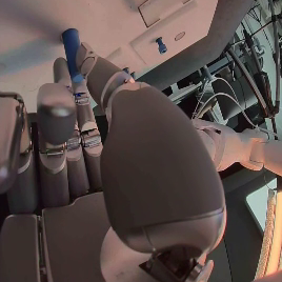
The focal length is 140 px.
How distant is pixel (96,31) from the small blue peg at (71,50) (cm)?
About 5.0 cm, straight-line.
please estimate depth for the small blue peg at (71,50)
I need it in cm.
The small blue peg at (71,50) sits about 10.0 cm away.
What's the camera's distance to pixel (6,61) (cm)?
Depth: 9.0 cm.
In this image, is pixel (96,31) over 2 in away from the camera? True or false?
True.
